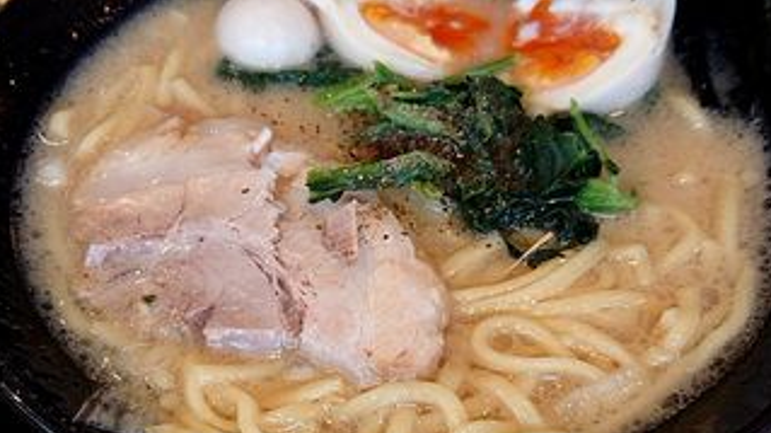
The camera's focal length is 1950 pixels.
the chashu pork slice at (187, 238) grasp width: 2.2in
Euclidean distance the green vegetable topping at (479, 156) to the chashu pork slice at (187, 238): 2.8in
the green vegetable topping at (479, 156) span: 3.1in
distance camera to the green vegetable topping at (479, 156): 18.0in
